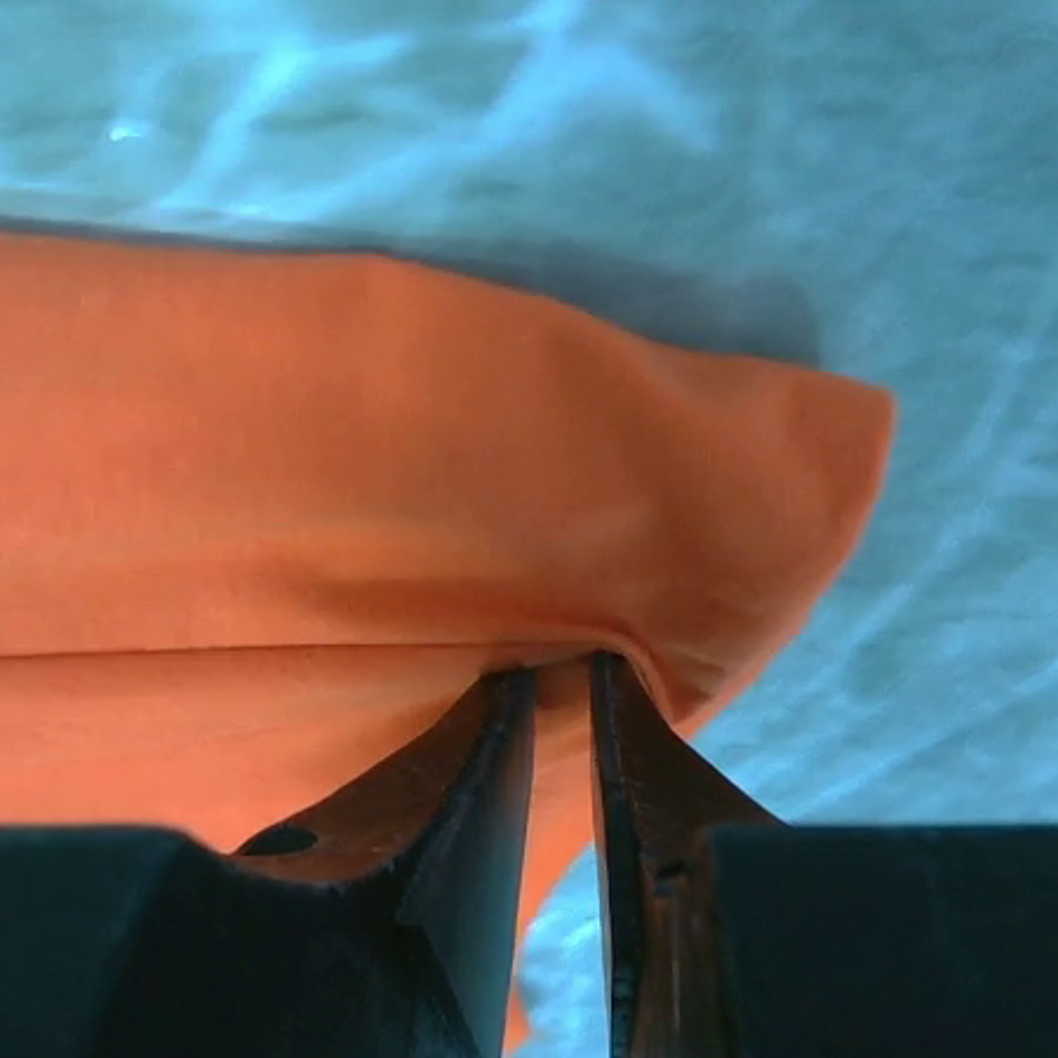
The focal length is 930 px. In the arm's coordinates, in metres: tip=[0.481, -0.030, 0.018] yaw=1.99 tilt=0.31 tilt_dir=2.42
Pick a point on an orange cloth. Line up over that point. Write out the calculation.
Orange cloth: pixel (184, 523)
Going straight down, the gripper lands at: (559, 669)
Error right in the picture ≈ -0.045 m
Error up in the picture ≈ 0.043 m
Picture right, in the arm's axes = (cos(yaw), sin(yaw)) = (cos(1.99), sin(1.99)) = (-0.407, 0.913)
Picture up, in the arm's axes = (-sin(yaw), cos(yaw)) = (-0.913, -0.407)
Move = error right · picture right + error up · picture up = -0.045 · (-0.407, 0.913) + 0.043 · (-0.913, -0.407) = (-0.021, -0.059) m
Goal = tip + move = (0.481, -0.030) + (-0.021, -0.059) = (0.460, -0.089) m
Distance to move = √((-0.021)² + (-0.059)²) = 0.063 m
Lined up before the move (within 0.02 m)? 0.063 ≥ 0.02, so no
